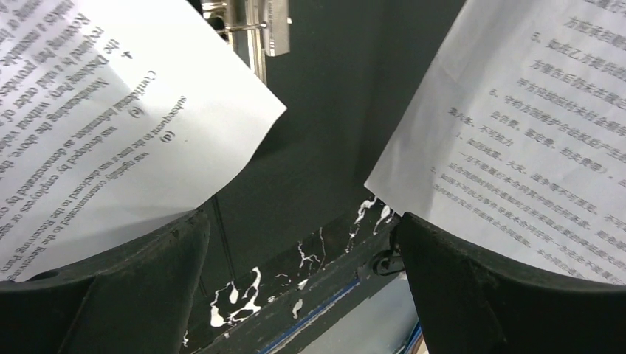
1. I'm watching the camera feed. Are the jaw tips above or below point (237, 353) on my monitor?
Above
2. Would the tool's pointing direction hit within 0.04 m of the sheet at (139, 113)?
Nope
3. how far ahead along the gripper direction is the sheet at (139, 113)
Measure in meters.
0.008 m
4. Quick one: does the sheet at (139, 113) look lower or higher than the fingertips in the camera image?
Higher
